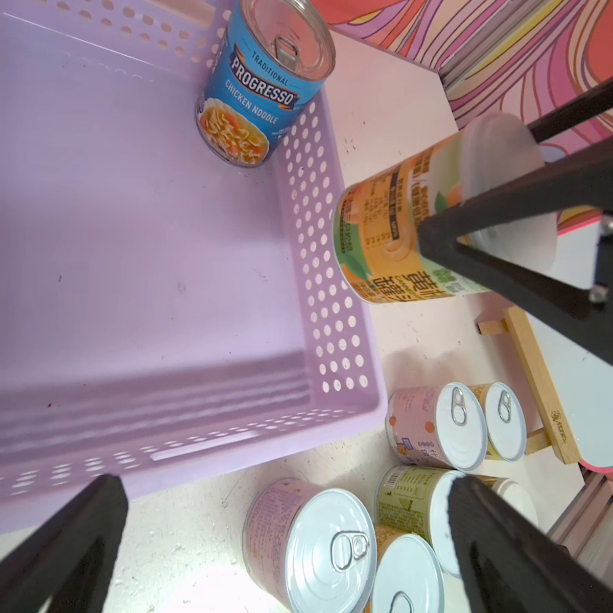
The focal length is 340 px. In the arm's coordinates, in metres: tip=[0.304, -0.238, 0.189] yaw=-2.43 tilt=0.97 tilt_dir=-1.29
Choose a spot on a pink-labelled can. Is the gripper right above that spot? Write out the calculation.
Pink-labelled can: pixel (309, 535)
Where the gripper would land: (188, 472)
Error right in the picture: about 0.089 m
Error up in the picture: about -0.039 m
Picture right, in the arm's axes = (cos(yaw), sin(yaw)) = (cos(-2.43), sin(-2.43)) = (-0.757, -0.653)
Picture up, in the arm's axes = (-sin(yaw), cos(yaw)) = (0.653, -0.757)
Move = error right * picture right + error up * picture up = 0.089 * (-0.757, -0.653) + (-0.039) * (0.653, -0.757) = (-0.093, -0.029) m
Target = tip + move = (0.304, -0.238) + (-0.093, -0.029) = (0.211, -0.267) m
Distance to move = sqrt((-0.093)^2 + (-0.029)^2) = 0.097 m
Lined up (within 0.02 m)? 0.097 >= 0.02, so no
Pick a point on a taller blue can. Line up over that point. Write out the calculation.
Taller blue can: pixel (275, 58)
Where the gripper would land: (188, 472)
Error right in the picture: about 0.027 m
Error up in the picture: about 0.253 m
Picture right, in the arm's axes = (cos(yaw), sin(yaw)) = (cos(-2.43), sin(-2.43)) = (-0.757, -0.653)
Picture up, in the arm's axes = (-sin(yaw), cos(yaw)) = (0.653, -0.757)
Move = error right * picture right + error up * picture up = 0.027 * (-0.757, -0.653) + 0.253 * (0.653, -0.757) = (0.145, -0.209) m
Target = tip + move = (0.304, -0.238) + (0.145, -0.209) = (0.449, -0.447) m
Distance to move = sqrt(0.145^2 + (-0.209)^2) = 0.254 m
Lined up to begin with (within 0.02 m)? 0.254 >= 0.02, so no
